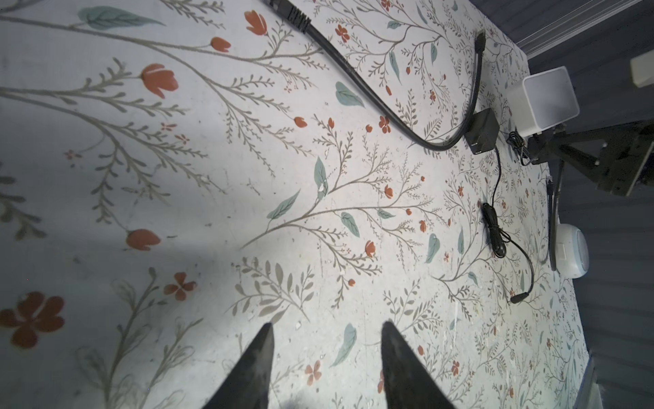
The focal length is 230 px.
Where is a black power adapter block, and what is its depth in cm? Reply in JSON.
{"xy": [482, 132], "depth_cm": 29.7}
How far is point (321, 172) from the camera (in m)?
0.17
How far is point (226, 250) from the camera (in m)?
0.12
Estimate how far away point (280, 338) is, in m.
0.13
